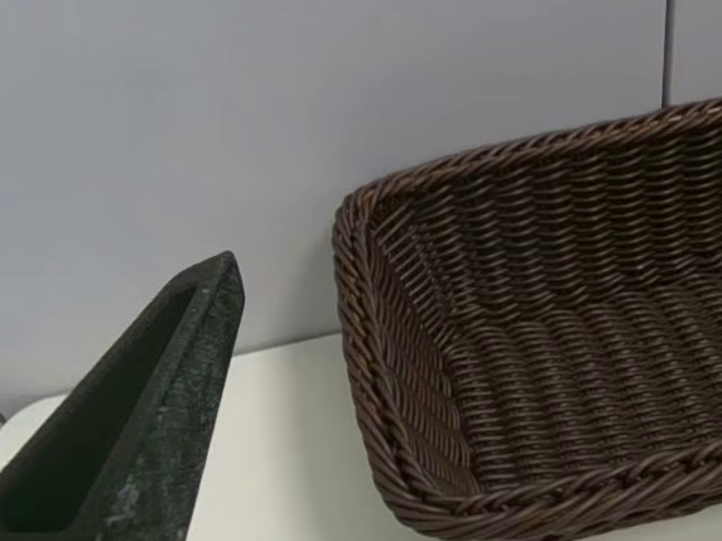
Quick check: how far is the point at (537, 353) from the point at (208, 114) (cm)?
20.3
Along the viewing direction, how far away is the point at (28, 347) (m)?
0.477
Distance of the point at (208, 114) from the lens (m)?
0.386
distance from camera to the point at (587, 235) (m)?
0.422
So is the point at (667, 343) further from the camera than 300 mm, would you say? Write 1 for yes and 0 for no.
1
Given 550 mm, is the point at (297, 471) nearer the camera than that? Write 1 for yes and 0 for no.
1
